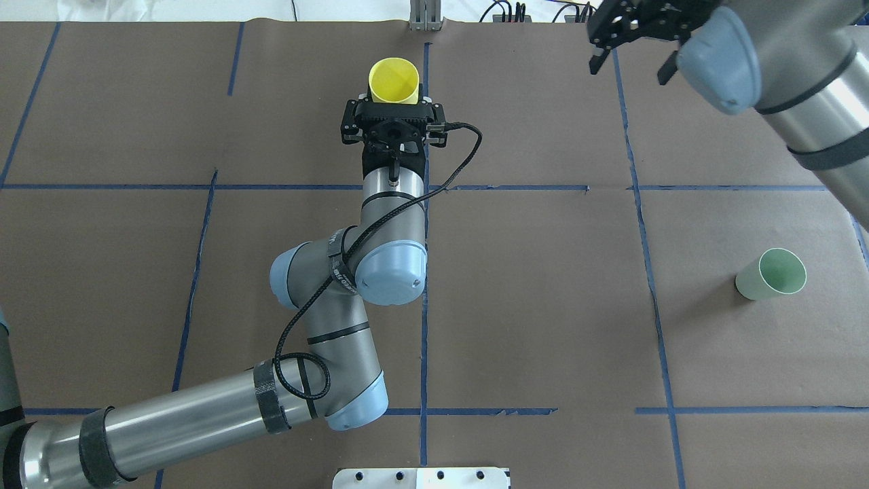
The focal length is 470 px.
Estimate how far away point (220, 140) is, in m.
0.93
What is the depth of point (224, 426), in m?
0.50
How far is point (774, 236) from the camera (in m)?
0.86
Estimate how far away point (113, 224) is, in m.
0.86
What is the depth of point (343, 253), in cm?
52.3
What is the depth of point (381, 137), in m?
0.53
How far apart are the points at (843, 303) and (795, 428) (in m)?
0.24
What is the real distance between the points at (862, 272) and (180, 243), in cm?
122.2
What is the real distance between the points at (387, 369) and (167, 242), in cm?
46.0
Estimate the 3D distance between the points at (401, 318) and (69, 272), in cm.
58.7
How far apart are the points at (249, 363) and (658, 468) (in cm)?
66.7
